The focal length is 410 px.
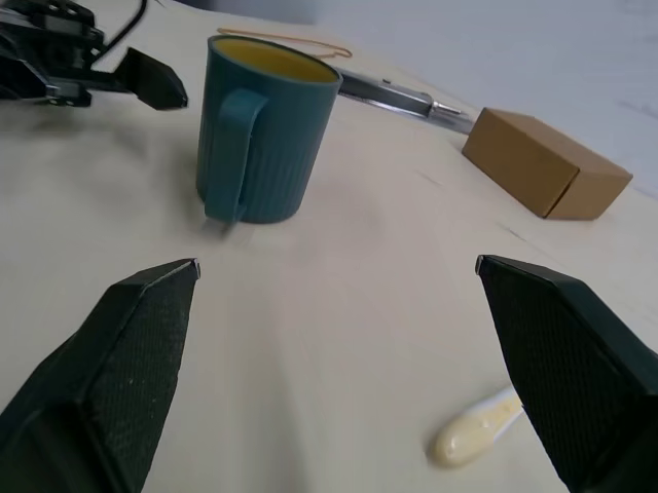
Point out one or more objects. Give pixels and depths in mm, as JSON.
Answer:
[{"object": "mug", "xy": [267, 134], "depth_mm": 207}]

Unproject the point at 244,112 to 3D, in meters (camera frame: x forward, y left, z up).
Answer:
(0.189, 0.037, 0.063)

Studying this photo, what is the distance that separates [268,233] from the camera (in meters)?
0.240

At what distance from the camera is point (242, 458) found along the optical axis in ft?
0.452

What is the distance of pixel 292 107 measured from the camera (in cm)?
20.4

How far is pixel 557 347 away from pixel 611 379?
0.037 feet

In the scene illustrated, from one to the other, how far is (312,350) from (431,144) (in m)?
0.357

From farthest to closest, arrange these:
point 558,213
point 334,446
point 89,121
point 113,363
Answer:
point 558,213, point 89,121, point 334,446, point 113,363

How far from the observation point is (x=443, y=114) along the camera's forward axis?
0.572 meters

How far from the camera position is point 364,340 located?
7.76 inches

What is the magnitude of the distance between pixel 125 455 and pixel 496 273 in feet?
0.272

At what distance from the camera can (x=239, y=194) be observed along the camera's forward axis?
21.3 centimetres

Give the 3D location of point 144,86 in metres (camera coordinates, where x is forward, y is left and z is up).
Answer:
(0.261, 0.117, 0.104)

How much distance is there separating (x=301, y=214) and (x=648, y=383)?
0.223 metres

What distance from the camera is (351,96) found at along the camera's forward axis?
1.739 ft

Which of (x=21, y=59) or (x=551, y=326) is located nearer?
(x=551, y=326)

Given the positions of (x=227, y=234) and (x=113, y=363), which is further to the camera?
(x=227, y=234)

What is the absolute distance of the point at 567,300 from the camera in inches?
2.76
